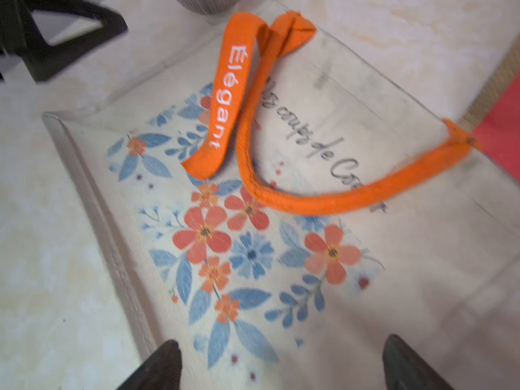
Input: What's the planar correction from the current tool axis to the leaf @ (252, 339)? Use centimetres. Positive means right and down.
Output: [-2.2, 6.2]
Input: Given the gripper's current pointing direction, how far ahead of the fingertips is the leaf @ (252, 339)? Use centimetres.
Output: 5.4
